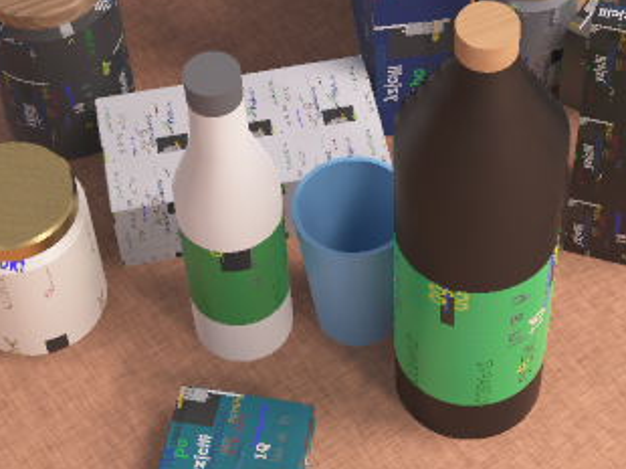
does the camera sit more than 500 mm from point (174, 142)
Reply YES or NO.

YES.

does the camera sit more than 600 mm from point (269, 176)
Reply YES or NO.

YES.

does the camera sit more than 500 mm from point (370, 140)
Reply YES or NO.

YES.

